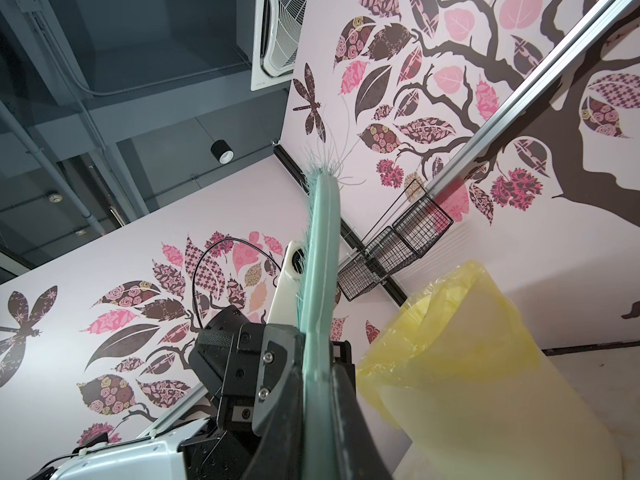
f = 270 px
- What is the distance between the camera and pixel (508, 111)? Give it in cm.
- It's roughly 47cm from the lens.
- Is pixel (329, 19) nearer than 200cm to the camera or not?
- Yes
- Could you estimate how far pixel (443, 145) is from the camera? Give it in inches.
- 24in or so.
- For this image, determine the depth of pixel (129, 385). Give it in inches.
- 26in from the camera.
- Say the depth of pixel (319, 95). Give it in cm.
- I'd estimate 80cm.
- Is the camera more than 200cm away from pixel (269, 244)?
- No
